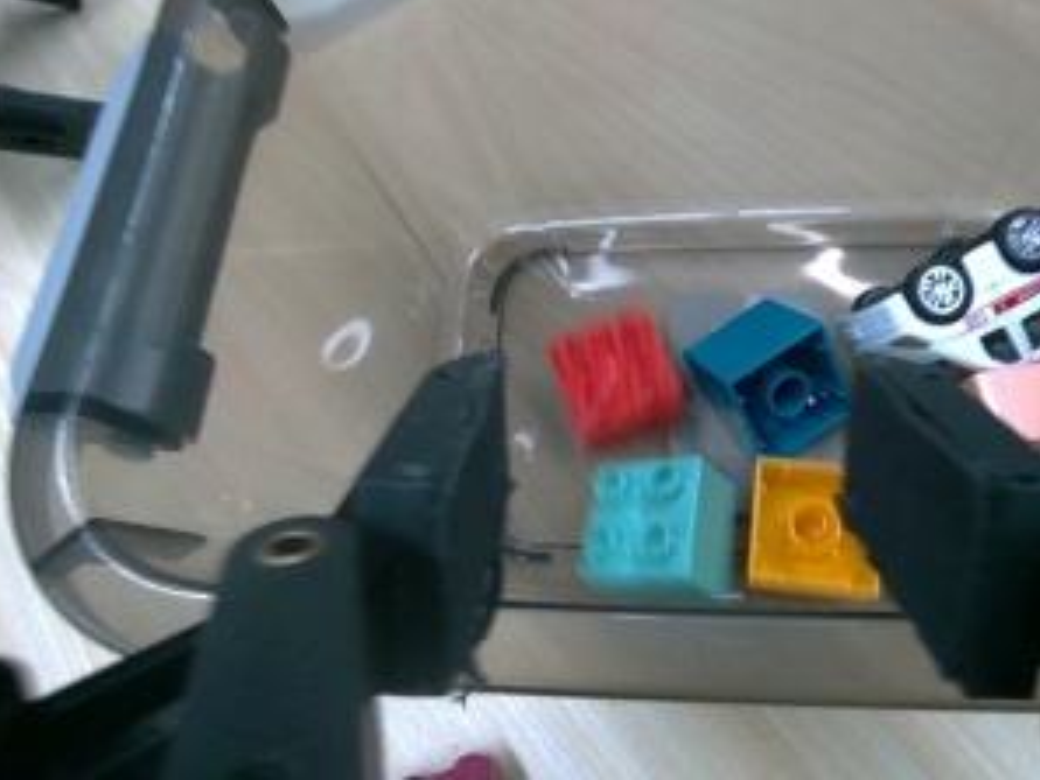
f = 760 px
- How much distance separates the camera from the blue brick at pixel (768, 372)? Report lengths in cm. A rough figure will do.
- Approximately 21 centimetres
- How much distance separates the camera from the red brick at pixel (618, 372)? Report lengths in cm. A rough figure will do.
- Approximately 21 centimetres
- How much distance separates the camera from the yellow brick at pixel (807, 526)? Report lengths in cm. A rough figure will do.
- Approximately 20 centimetres
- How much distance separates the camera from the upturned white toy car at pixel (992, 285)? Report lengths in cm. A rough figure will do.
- Approximately 19 centimetres
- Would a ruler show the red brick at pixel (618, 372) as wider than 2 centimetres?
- Yes
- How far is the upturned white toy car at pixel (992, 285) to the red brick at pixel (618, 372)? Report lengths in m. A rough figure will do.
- Approximately 0.10 metres
